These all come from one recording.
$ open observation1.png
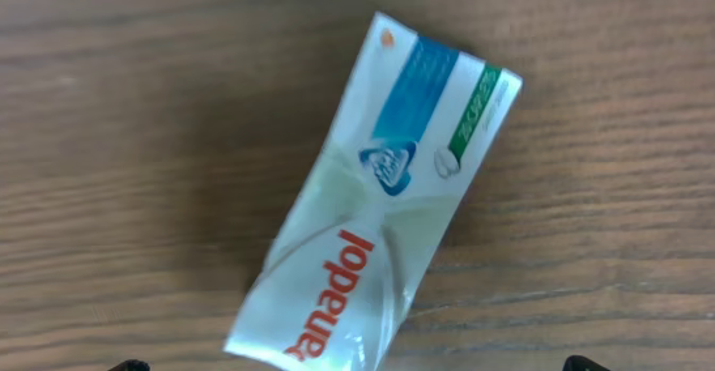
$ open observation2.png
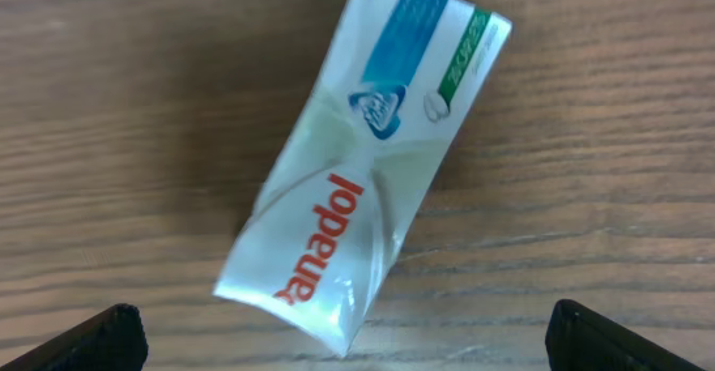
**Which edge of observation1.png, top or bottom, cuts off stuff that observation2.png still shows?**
bottom

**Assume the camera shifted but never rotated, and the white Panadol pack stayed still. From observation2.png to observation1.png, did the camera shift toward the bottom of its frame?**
no

